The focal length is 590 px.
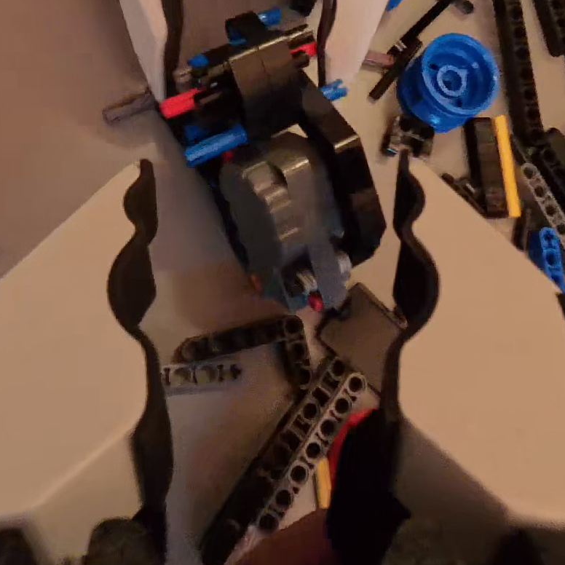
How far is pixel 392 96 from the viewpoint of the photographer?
0.215m

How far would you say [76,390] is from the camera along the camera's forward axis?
0.076m

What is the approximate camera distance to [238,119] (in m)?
0.152

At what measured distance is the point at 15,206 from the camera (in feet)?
0.578

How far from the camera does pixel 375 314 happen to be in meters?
0.202

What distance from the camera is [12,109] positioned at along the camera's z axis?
0.178m

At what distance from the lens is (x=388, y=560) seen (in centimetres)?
6.1

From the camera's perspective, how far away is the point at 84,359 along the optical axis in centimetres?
8.0
